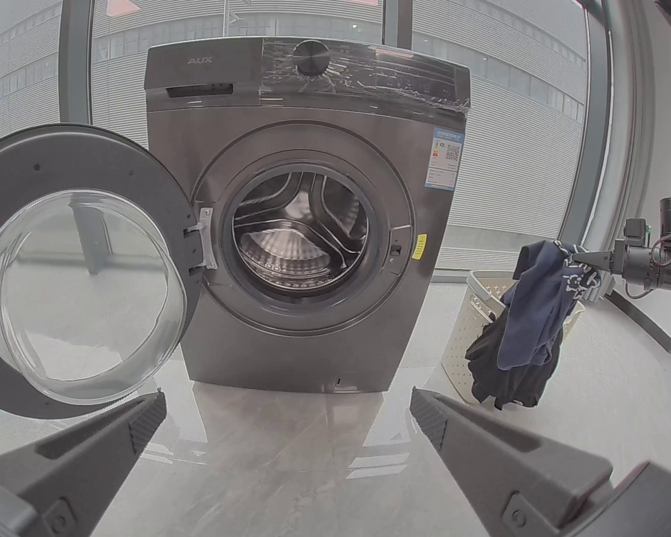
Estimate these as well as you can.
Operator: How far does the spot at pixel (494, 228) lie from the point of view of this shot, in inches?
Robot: 59.5 inches
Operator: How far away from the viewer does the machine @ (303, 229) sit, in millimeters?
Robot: 805 millimeters
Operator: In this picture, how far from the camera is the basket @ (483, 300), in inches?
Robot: 27.7 inches
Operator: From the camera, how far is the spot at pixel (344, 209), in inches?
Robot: 31.6 inches
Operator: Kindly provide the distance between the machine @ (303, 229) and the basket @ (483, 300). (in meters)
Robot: 0.568 meters
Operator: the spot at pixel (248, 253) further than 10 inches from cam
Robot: yes
